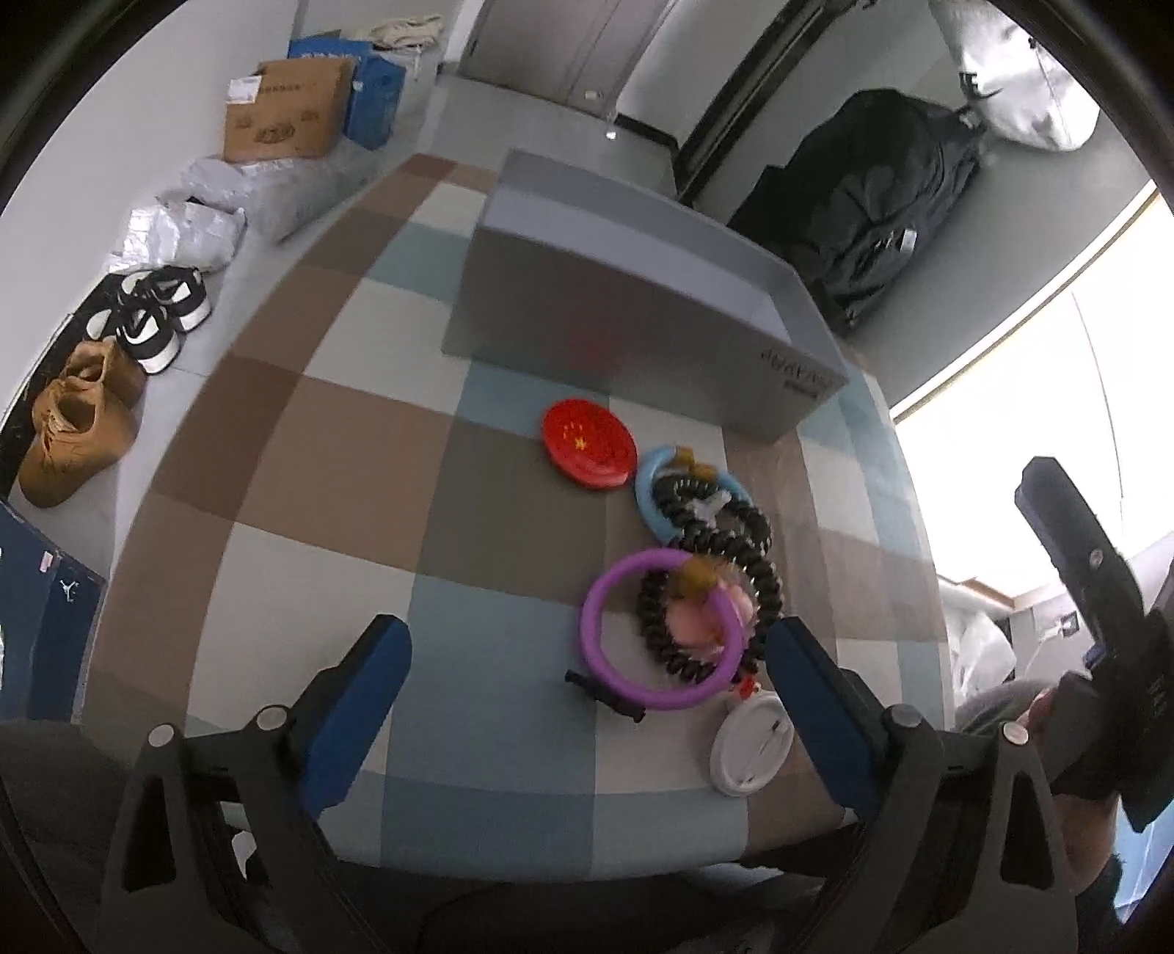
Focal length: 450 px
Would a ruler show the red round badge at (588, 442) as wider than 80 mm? No.
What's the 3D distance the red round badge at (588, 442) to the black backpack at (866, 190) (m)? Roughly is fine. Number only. 0.47
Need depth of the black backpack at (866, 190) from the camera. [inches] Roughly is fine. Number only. 13
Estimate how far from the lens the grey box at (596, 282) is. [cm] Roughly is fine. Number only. 14
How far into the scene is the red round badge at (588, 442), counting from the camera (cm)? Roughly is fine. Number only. 17
